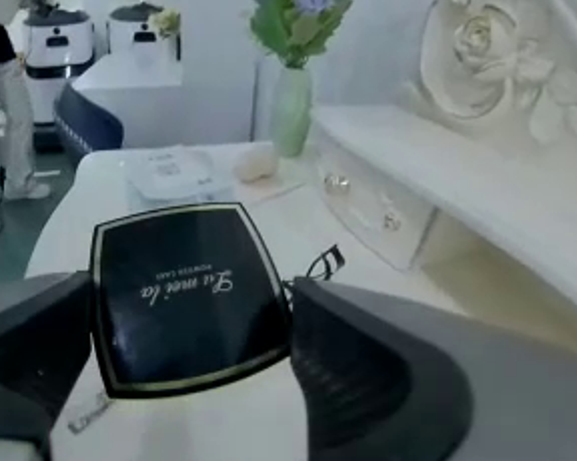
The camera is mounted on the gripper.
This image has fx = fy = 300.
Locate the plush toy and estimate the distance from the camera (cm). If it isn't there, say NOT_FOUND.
NOT_FOUND
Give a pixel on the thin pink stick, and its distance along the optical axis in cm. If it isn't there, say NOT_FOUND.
NOT_FOUND
